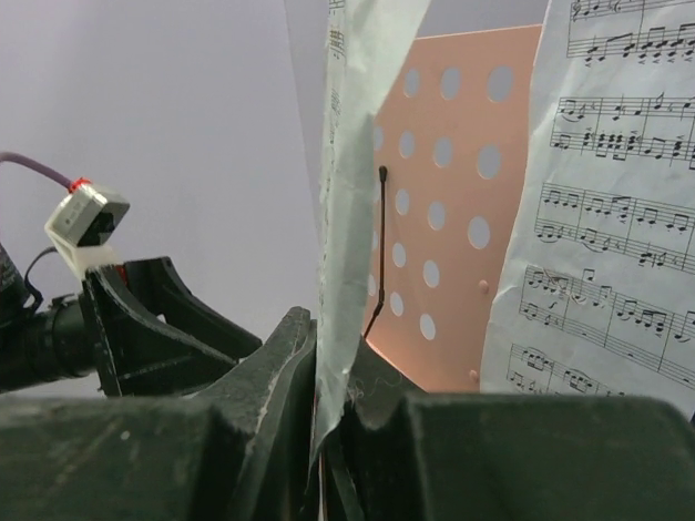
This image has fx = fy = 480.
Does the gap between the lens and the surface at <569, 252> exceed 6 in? Yes.
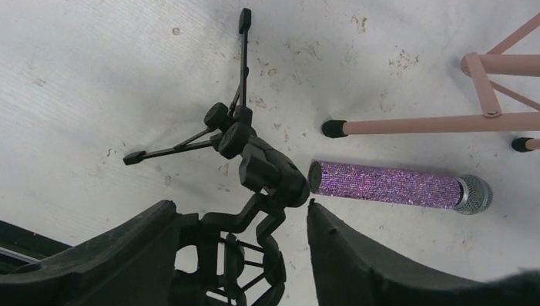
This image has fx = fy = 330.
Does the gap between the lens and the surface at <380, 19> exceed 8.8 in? Yes.
